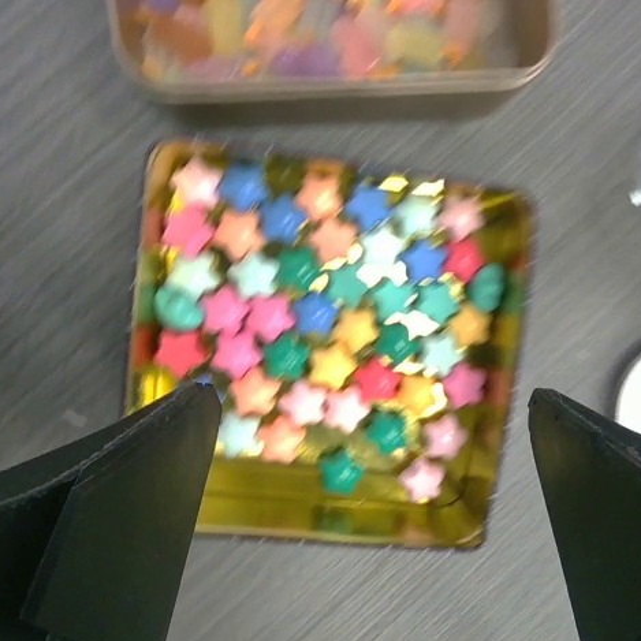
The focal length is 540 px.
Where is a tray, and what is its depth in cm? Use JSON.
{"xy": [308, 499], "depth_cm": 27.2}
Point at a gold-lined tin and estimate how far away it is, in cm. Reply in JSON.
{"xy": [253, 498], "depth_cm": 26.4}
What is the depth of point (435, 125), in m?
0.28
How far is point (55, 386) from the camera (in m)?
0.27
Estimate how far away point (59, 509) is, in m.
0.07
